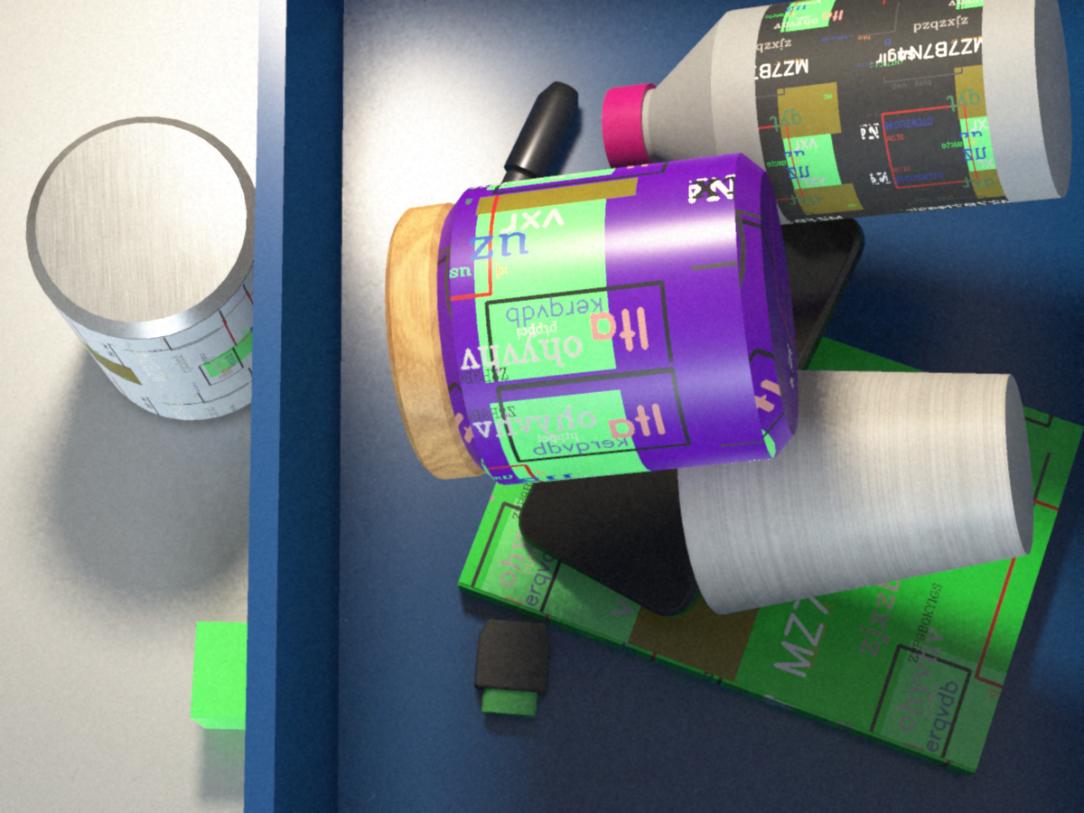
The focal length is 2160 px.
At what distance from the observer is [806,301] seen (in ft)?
2.311

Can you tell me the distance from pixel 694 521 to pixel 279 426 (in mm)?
126

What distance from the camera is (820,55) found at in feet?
2.118

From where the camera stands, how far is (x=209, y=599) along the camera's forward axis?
757 millimetres

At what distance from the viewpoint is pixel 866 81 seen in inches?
25.14

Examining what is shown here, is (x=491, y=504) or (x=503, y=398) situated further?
(x=491, y=504)

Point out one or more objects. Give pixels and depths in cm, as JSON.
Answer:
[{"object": "plug", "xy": [512, 667], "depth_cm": 73.6}]

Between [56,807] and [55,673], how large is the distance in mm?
46

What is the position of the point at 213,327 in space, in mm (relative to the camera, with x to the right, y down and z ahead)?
(-104, -25, 683)

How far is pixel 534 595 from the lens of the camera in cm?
74.0

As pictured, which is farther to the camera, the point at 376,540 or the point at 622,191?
the point at 376,540

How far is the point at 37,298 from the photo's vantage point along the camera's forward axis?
786mm

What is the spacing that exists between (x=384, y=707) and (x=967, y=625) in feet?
0.660

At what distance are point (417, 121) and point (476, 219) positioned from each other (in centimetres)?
21.6

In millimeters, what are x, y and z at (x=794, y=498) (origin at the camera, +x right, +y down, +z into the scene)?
(73, 27, 628)

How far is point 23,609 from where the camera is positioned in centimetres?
75.7

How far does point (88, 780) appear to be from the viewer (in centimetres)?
74.1

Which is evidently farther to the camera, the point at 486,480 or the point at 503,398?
the point at 486,480
